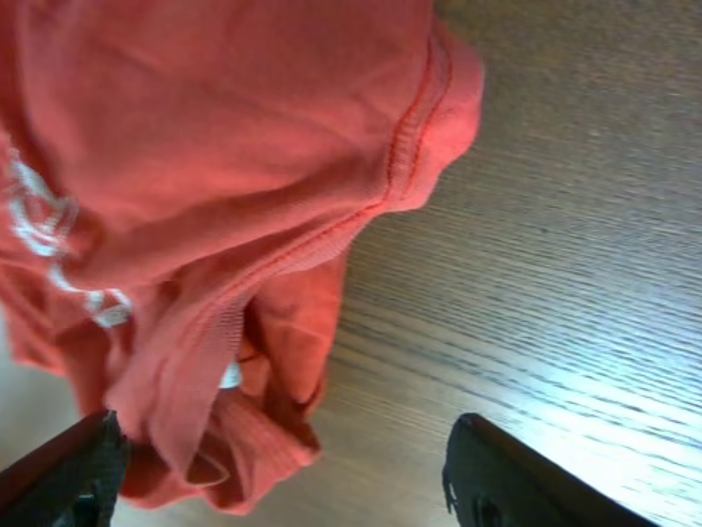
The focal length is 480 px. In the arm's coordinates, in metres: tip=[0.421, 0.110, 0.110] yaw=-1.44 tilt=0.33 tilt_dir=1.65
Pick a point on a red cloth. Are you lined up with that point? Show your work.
Red cloth: pixel (177, 141)
Spot straight below the gripper: (379, 239)
Error right in the image ≈ -0.063 m
Error up in the image ≈ 0.044 m
Image right, in the arm's axes = (cos(yaw), sin(yaw)) = (cos(-1.44), sin(-1.44)) = (0.130, -0.991)
Image up, in the arm's axes = (-sin(yaw), cos(yaw)) = (0.991, 0.130)
Move = error right · image right + error up · image up = -0.063 · (0.130, -0.991) + 0.044 · (0.991, 0.130) = (0.035, 0.068) m
New position = tip + move = (0.421, 0.110) + (0.035, 0.068) = (0.456, 0.178) m
Length of the move = √(0.035² + 0.068²) = 0.076 m
Lined up (within 0.02 m)? 0.076 ≥ 0.02, so no
